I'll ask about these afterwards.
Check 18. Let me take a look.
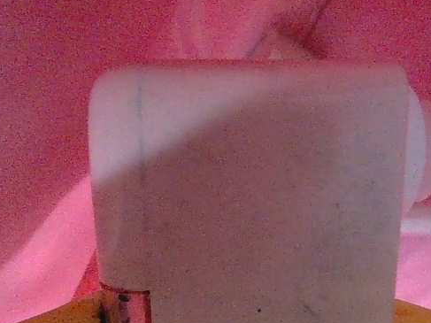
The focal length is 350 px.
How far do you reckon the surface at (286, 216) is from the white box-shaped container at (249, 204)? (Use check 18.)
0.7 centimetres.

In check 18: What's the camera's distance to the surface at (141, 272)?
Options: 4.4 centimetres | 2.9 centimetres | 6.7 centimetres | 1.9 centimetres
6.7 centimetres

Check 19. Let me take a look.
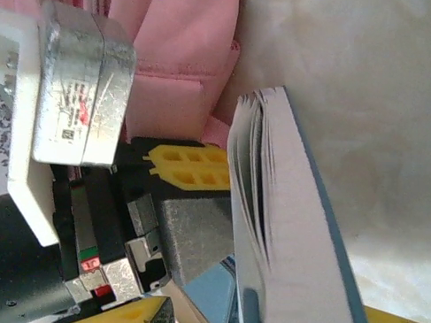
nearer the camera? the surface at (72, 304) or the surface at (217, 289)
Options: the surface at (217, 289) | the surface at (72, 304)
the surface at (72, 304)

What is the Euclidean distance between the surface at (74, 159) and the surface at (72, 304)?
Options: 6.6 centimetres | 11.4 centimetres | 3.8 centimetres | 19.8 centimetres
6.6 centimetres

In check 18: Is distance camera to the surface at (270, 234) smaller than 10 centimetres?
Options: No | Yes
Yes

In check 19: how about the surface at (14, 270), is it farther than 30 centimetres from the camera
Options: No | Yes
No

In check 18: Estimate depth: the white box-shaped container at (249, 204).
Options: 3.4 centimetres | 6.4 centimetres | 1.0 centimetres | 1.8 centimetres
6.4 centimetres

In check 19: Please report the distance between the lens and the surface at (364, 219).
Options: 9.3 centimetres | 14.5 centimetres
14.5 centimetres

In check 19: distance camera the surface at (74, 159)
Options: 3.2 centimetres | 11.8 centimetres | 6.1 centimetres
11.8 centimetres

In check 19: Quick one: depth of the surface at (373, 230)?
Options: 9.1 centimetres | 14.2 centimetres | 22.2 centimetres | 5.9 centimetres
14.2 centimetres

